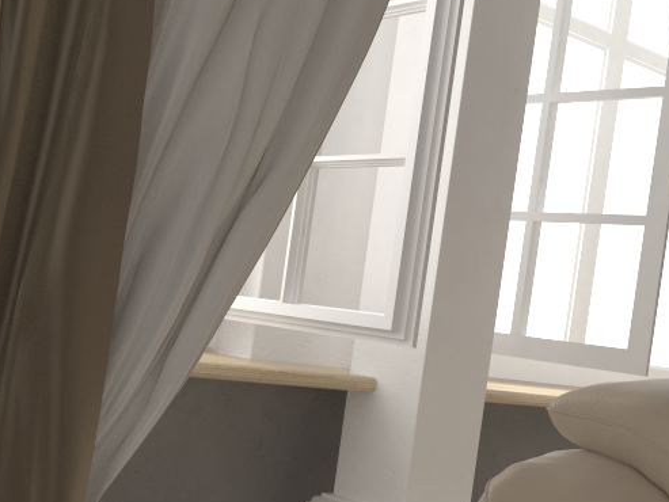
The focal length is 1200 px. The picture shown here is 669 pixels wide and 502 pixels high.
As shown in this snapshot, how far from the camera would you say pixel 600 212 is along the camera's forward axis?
3558mm

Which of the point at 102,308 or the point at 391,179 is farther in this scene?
the point at 391,179

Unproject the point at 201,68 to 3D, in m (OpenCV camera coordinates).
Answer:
(-0.17, -0.23, 1.54)

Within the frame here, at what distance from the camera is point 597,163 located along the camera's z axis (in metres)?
3.53

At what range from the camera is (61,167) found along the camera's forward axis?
1.34 m

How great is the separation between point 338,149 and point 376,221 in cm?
24

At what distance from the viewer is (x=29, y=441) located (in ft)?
4.38

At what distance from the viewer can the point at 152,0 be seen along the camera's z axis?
139cm

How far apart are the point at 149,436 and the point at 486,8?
1.08 metres

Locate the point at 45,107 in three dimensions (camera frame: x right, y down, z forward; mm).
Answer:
(-337, -167, 1397)

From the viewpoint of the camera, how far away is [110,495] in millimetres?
2312

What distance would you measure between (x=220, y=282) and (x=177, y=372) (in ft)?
0.43

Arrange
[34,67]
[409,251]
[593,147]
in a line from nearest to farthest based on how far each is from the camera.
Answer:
[34,67], [409,251], [593,147]

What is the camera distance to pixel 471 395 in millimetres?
2475

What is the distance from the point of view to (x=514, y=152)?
2.52m

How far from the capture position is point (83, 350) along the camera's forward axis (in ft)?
4.42

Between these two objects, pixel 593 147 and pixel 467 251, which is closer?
pixel 467 251

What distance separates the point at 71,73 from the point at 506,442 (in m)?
2.03

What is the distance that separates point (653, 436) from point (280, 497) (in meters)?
1.45

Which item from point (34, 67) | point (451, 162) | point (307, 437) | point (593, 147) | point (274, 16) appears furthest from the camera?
point (593, 147)

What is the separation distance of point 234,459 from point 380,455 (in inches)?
12.7

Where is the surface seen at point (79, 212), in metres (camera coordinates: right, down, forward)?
(-0.29, -0.04, 1.34)

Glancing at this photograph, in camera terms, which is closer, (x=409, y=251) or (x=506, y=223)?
(x=409, y=251)
